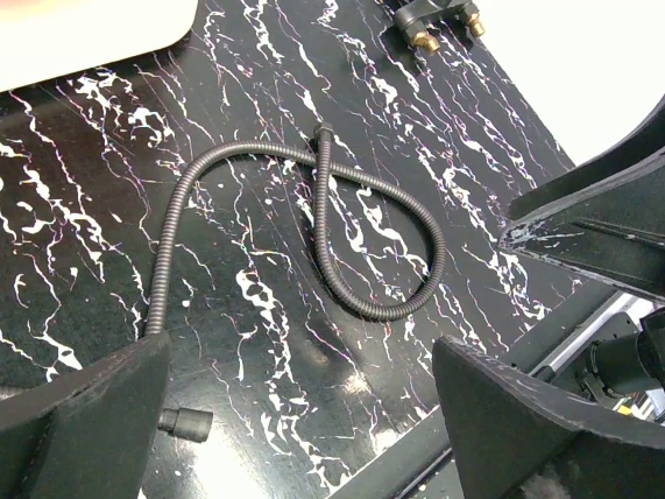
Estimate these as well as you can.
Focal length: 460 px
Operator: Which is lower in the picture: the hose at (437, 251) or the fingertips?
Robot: the fingertips
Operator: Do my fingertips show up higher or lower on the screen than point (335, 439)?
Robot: higher
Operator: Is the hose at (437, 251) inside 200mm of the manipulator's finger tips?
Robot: no
